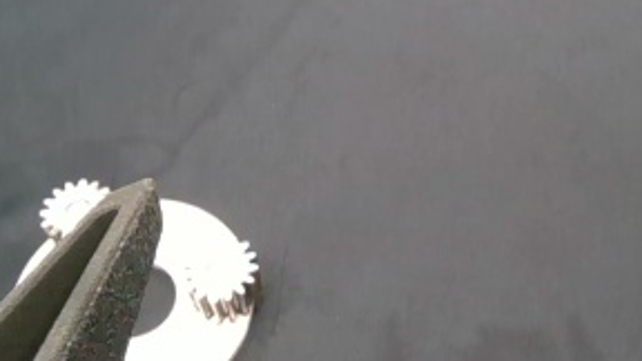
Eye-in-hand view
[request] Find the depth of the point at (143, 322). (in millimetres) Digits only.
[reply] 427
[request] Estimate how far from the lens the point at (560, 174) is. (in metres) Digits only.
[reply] 0.482
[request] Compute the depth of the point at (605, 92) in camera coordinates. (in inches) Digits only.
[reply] 20.7
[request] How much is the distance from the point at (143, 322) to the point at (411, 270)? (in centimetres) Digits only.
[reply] 16.2
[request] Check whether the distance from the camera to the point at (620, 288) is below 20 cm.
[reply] no
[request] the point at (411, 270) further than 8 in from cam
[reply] yes
